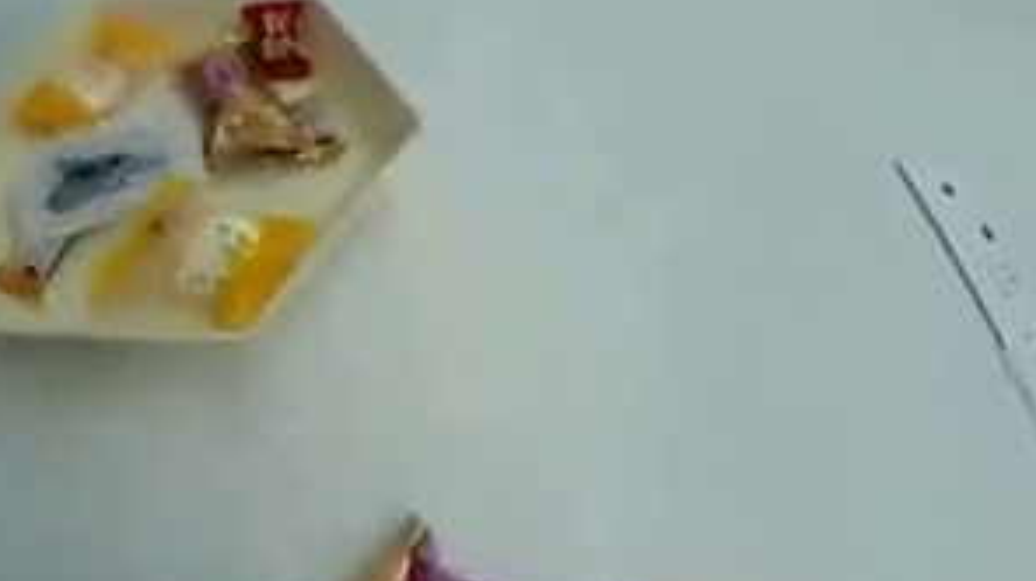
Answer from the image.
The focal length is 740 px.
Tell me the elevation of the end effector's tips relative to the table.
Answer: Approx. 4.0 in
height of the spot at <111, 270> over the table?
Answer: Approx. 0.7 in
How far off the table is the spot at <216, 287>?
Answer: Approx. 0.9 in
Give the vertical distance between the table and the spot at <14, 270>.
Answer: Approx. 0.6 in
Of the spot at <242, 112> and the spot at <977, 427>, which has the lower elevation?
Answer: The spot at <977, 427>
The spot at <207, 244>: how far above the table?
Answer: Approx. 1.1 in
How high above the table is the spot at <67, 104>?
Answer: Approx. 0.8 in
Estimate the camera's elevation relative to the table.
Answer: Approx. 9.3 in
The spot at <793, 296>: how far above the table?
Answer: Approx. 0.0 in
